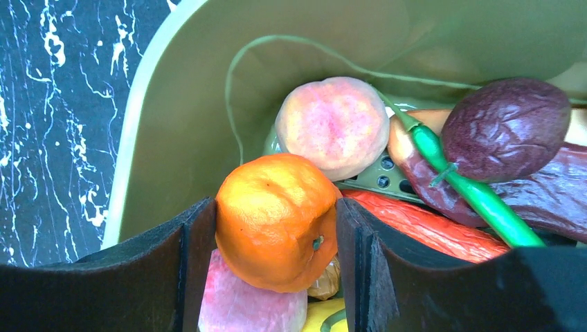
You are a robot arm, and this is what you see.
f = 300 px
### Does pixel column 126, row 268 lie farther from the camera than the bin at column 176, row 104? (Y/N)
N

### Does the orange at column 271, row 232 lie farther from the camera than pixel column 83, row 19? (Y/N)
N

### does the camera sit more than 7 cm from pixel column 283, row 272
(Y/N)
Y

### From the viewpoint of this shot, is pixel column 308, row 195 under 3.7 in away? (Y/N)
N

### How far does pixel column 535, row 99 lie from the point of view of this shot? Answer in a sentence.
The distance between the lens and pixel column 535, row 99 is 5.9 in.

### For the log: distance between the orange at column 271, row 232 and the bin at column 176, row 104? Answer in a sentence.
Going straight from the orange at column 271, row 232 to the bin at column 176, row 104 covers 2.9 in.

